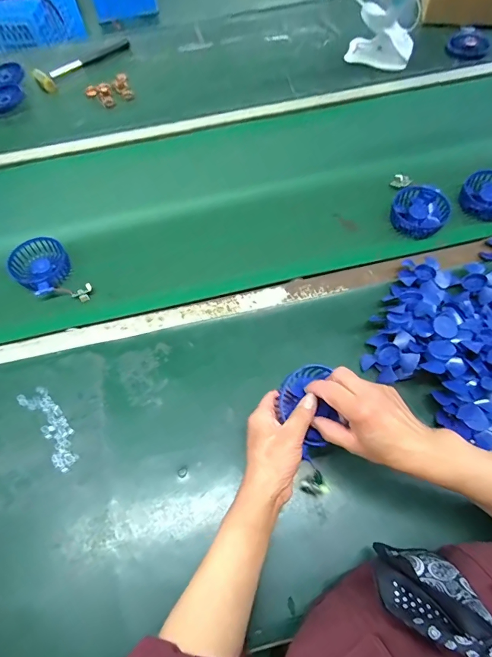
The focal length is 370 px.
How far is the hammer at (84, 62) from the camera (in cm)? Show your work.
Edge pixels: (35, 81), (129, 47)
Physical span across the view ≈ 22.7 cm
Span in the image = √((129 − 35)² + (81 − 47)²) = 100 px
Distance from the camera = focal length × physical span / span in the image = 370 × 22.7 / 100 = 84.0 cm
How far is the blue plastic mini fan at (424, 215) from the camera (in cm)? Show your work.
Edge pixels: (390, 212), (450, 212)
Physical span across the view ≈ 10.1 cm
Span in the image = 450 − 390 = 60 px
Distance from the camera = focal length × physical span / span in the image = 370 × 10.1 / 60 = 62.3 cm
